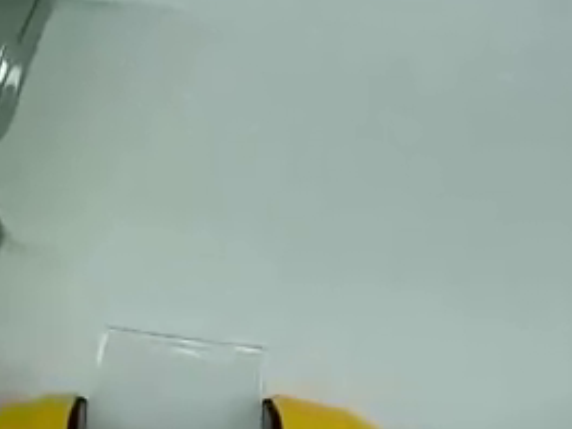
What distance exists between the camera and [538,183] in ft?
0.637

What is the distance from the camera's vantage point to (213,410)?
0.124m

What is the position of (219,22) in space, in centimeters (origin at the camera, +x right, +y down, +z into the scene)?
(-2.6, -8.5, 19.0)

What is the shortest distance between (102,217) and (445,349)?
125 millimetres

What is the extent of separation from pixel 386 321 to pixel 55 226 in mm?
114

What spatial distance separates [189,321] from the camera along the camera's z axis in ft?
0.436

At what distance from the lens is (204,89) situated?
0.563ft

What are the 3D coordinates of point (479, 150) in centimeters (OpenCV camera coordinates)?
(8.9, -2.7, 19.2)

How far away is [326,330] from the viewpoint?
0.465 ft

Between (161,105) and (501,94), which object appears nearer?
(161,105)

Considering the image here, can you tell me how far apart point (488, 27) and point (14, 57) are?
0.829 feet

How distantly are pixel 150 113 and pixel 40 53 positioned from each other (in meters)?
0.060

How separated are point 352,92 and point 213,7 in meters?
0.074

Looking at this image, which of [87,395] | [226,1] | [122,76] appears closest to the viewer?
[87,395]

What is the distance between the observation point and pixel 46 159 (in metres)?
0.144

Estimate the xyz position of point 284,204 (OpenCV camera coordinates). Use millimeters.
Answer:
(0, -3, 157)

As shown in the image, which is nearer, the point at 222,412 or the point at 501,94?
the point at 222,412

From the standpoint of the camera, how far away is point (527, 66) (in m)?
0.235

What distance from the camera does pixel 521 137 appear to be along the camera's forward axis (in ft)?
0.670

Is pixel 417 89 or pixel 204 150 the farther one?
pixel 417 89

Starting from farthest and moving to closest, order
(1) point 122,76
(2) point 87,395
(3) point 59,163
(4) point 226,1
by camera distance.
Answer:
(4) point 226,1, (1) point 122,76, (3) point 59,163, (2) point 87,395

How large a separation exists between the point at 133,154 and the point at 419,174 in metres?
0.110

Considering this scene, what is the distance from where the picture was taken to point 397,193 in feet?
0.559
